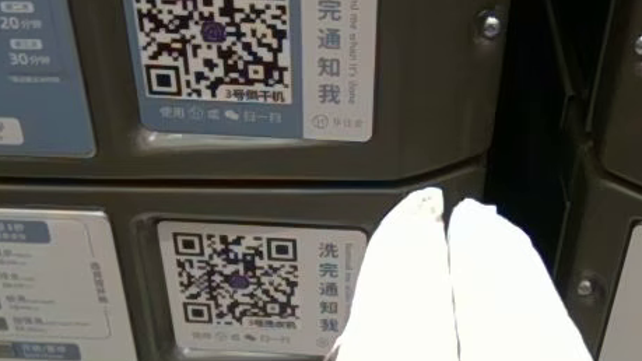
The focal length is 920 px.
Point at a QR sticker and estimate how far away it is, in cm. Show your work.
Position in the image: (209, 2)
Endpoints: (137, 30), (288, 30)
Size in pixels = 288 - 137 = 151 px
Actual size: about 6.0 cm
Depth = focal length * actual size / size in pixels = 920 * 6.0 / 151 = 36.6 cm
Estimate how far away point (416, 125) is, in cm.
39.7
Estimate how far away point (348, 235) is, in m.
0.434
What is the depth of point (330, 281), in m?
0.454
